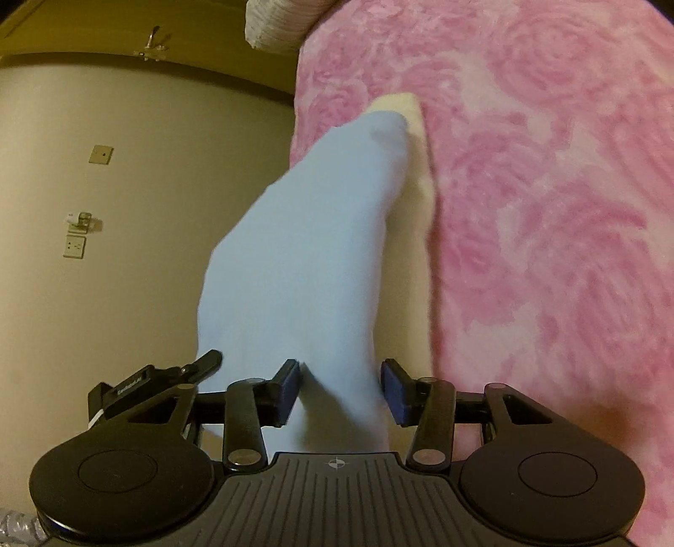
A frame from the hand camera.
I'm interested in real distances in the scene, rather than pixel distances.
1. So how far is the spot at pixel column 73, row 371 from the spot at pixel column 464, row 163? Tell me briefly.
Around 48.2 inches.
2. Report the depth value at the spot at pixel column 73, row 371. Tell me briefly.
31.5 inches from the camera.
3. Which object has the greater depth, the spot at pixel column 517, row 286 or the spot at pixel column 568, row 404? Answer in a sentence.
The more distant is the spot at pixel column 517, row 286.
4. Can you tell how far the spot at pixel column 185, row 106 is from the camera? Tell me briefly.
Its depth is about 43.5 inches.
5. Give the 3D distance separating the spot at pixel column 439, row 477 and the spot at pixel column 364, row 401. Tell me briefly.
About 3.5 inches.
